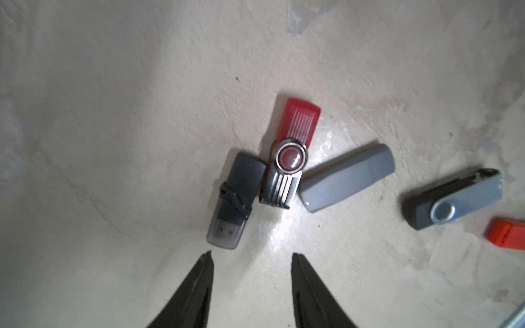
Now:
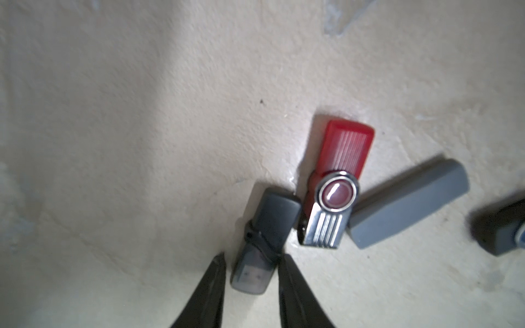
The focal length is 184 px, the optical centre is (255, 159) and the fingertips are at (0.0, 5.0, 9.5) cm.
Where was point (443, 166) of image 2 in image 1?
[376, 148]
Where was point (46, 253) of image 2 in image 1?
[34, 191]
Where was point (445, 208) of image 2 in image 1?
[381, 188]
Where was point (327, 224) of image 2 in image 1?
[282, 184]
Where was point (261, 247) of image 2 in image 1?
[234, 204]
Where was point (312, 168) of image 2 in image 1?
[274, 139]
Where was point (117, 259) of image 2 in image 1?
[98, 205]
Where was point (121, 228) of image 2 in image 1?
[107, 174]
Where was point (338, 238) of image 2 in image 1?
[291, 199]
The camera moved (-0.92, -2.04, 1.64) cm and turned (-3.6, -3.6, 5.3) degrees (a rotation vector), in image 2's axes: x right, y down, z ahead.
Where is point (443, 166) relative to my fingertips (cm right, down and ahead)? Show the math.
Match in image 1: (376, 148)
Lens distortion: small
Corrected for the turn = (376, 148) rotated by (3.6, 3.6, -5.3) degrees = (392, 123)
Shift in x = 392 - 443 = -51 px
Pixels from centre = 392 - 255 = 137 px
Depth = (focal length · move right - pixels from centre · move ahead) / shift = (184 · (-0.92) - 137 · 1.64) / (-51) = (-169.28 - 224.68) / (-51) = -393.96 / (-51) = 7.7 cm
Right of the camera = (x - centre x) · depth / focal length = (443 - 255) · 7.7 / 184 = 7.9 cm
Down from the camera = (y - centre y) · depth / focal length = (166 - 159) · 7.7 / 184 = 0.3 cm
From the fingertips = (right, down, depth) - fingertips = (7.9, 0.3, 7.7) - (0.0, 5.0, 9.5) = (7.9, -4.7, -1.8) cm
Would the fingertips close on that exact spot? no
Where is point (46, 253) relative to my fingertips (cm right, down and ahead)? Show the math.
Match in image 1: (34, 191)
Lens distortion: small
Corrected for the turn = (34, 191) rotated by (3.6, 3.6, -5.3) degrees = (66, 196)
Shift in y = 196 - 253 = -57 px
Pixels from centre = 196 - 159 = 37 px
Depth = (focal length · move down - pixels from centre · move ahead) / shift = (184 · (-2.04) - 37 · 1.64) / (-57) = (-375.36 - 60.68) / (-57) = -436.04 / (-57) = 7.6 cm
Right of the camera ≈ -8.6 cm
Down from the camera ≈ 3.7 cm
From the fingertips = (right, down, depth) - fingertips = (-8.6, 3.7, 7.6) - (0.0, 5.0, 9.5) = (-8.6, -1.3, -1.9) cm
Would the fingertips close on that exact spot? no
